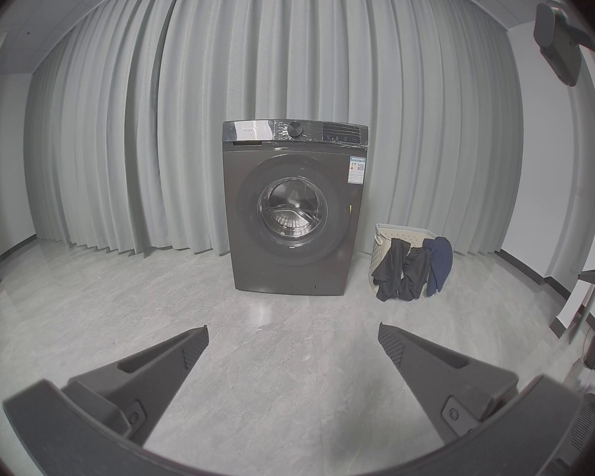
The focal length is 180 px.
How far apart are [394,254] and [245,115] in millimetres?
1178

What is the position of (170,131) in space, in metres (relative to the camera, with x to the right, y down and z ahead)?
(-0.892, -0.758, 0.993)

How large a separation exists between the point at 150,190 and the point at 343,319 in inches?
60.43

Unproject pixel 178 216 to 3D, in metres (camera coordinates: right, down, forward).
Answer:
(-0.917, -0.168, 1.231)

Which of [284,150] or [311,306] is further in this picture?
[311,306]

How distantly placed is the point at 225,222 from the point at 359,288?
100.4cm

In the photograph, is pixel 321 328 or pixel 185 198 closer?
pixel 321 328

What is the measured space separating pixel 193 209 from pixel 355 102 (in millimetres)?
1348

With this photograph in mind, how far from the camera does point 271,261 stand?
86.6cm

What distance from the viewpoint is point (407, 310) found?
86.4cm

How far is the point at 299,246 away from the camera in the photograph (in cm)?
81.3

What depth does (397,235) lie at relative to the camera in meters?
1.083

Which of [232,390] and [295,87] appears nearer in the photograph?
[232,390]

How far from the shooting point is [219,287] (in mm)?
976

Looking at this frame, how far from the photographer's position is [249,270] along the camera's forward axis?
0.889m

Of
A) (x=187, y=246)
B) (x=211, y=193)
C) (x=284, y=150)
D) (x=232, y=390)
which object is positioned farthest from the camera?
(x=187, y=246)

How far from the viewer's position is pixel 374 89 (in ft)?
3.127

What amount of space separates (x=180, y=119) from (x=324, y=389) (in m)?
1.635

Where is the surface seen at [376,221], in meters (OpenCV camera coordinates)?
(0.589, -0.122, 1.294)

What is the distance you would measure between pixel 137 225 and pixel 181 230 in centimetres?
34.9

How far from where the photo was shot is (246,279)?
912 mm

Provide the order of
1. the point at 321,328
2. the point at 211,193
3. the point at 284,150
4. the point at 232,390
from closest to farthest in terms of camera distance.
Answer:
1. the point at 232,390
2. the point at 284,150
3. the point at 321,328
4. the point at 211,193

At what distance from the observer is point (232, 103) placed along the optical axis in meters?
0.966
